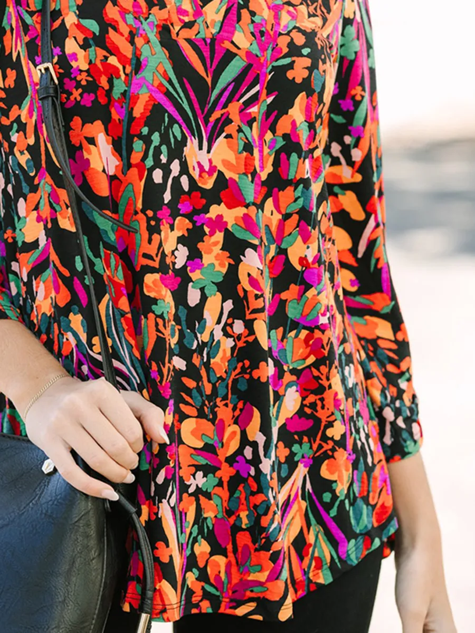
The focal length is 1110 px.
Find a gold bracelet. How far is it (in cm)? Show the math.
Pixel: (43, 391)
Opposite edges: (22, 415), (63, 373)
Span in the image = √((63 - 22)² + (415 - 373)²) = 59 px
True span ≈ 5.3 cm
Depth = focal length · true span / span in the image = 1110 · 5.3 / 59 = 99.7 cm
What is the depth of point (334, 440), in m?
1.148
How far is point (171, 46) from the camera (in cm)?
103.0
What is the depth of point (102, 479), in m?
0.976
